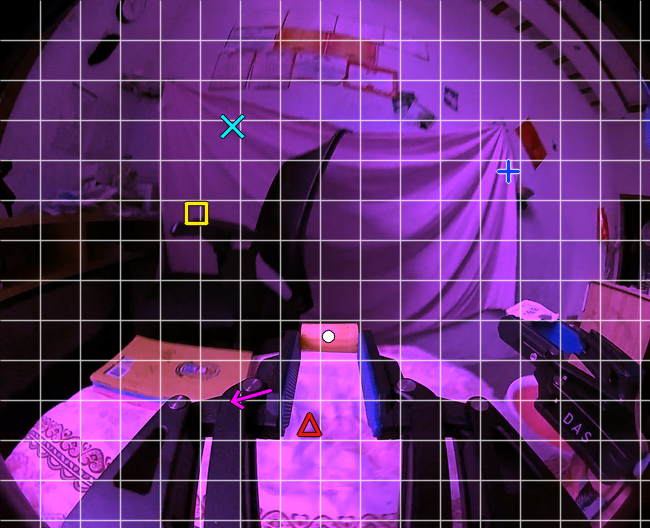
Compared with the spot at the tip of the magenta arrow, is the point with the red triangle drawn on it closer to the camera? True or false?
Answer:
false
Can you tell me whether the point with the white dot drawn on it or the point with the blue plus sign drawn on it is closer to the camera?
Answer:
the point with the white dot drawn on it
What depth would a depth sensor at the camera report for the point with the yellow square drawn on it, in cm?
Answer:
approx. 88.9 cm
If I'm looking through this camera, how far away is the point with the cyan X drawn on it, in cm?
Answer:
approx. 86.3 cm
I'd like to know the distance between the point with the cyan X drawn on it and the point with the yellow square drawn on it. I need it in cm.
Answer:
approx. 39.6 cm
